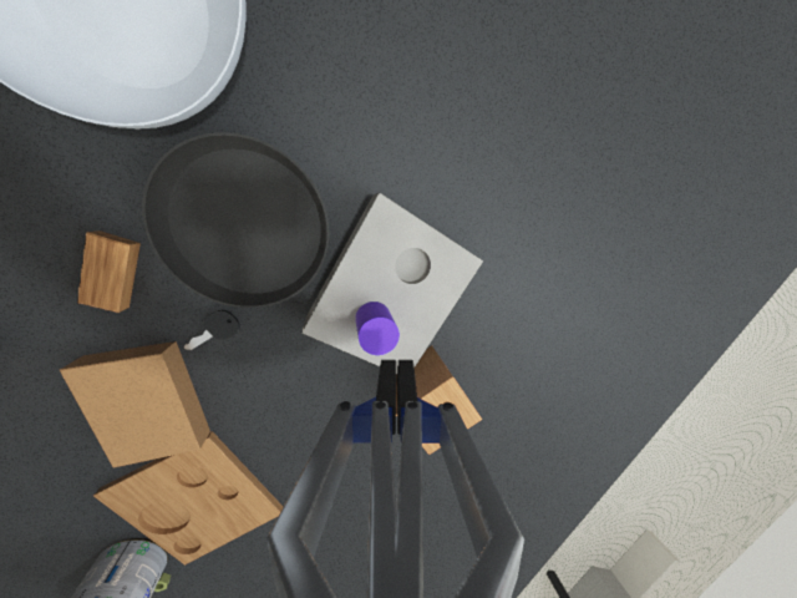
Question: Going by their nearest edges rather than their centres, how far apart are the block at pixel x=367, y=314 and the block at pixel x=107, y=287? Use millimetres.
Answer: Approx. 141 millimetres.

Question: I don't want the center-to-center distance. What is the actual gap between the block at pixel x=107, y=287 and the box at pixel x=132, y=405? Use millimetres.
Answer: Approx. 37 millimetres.

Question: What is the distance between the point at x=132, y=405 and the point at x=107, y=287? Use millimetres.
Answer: Approx. 104 millimetres.

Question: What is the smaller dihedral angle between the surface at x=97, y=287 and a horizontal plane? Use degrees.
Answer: Approx. 0 degrees.

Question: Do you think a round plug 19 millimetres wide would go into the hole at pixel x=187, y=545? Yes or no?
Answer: Yes.

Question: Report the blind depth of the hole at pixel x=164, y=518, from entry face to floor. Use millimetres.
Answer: Approx. 6 millimetres.

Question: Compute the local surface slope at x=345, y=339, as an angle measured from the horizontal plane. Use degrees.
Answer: Approx. 0 degrees.

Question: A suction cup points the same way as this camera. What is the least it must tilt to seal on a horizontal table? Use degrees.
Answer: Approx. 21 degrees.

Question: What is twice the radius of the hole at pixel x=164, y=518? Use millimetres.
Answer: Approx. 48 millimetres.

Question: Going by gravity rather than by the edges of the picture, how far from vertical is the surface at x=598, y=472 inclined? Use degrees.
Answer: Approx. 90 degrees.

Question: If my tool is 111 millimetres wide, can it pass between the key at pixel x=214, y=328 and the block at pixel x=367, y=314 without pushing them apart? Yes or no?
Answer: No.

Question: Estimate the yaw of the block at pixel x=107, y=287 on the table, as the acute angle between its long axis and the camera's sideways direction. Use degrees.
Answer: Approx. 68 degrees.

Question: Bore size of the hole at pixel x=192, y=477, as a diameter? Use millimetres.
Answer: Approx. 29 millimetres.

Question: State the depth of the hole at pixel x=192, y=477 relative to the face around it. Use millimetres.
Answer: Approx. 4 millimetres.

